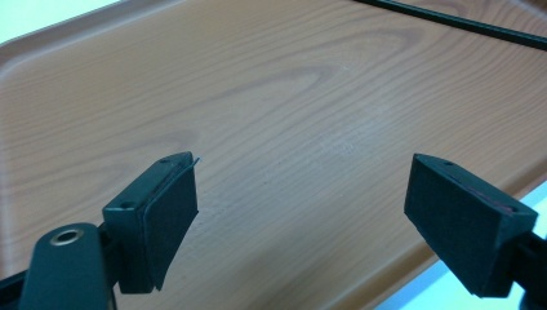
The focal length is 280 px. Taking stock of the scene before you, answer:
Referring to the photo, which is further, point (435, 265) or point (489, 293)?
point (435, 265)

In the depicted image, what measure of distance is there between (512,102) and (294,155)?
13.8 cm

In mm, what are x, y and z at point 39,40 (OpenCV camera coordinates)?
(-177, -87, 210)

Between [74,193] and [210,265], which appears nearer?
[210,265]

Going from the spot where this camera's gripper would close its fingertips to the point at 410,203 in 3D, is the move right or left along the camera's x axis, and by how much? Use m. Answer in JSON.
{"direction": "right", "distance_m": 0.037}

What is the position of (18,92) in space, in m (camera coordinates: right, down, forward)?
(-0.177, -0.044, 0.193)

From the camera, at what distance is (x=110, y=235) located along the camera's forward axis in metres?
0.067

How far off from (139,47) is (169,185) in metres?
0.174

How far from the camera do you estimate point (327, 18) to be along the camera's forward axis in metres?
0.215

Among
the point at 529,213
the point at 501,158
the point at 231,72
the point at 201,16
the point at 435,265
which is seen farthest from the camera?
the point at 201,16

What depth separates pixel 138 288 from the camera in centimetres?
7.0

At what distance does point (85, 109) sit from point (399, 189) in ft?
0.650

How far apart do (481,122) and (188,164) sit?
0.550 feet

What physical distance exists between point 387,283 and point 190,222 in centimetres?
9.0

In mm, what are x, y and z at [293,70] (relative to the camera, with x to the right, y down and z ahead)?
(13, -58, 190)

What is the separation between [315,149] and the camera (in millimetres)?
160

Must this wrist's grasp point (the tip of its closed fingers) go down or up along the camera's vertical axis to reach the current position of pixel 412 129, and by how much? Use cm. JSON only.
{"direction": "up", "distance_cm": 2.2}

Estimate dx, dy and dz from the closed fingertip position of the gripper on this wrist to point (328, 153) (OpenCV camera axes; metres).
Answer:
(0.021, -0.009, 0.045)

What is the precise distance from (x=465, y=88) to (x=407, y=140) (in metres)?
0.058

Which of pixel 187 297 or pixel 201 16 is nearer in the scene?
pixel 187 297

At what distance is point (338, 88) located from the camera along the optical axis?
18.1cm

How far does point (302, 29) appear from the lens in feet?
0.690

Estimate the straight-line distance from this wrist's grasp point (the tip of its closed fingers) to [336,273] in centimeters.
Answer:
5.2

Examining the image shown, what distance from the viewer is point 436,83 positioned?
17.9 centimetres

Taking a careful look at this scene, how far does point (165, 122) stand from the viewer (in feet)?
0.570

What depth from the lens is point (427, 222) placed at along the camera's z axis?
0.087 metres

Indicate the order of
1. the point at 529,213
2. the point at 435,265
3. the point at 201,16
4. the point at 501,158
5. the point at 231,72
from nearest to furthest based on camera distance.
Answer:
the point at 529,213 → the point at 435,265 → the point at 501,158 → the point at 231,72 → the point at 201,16
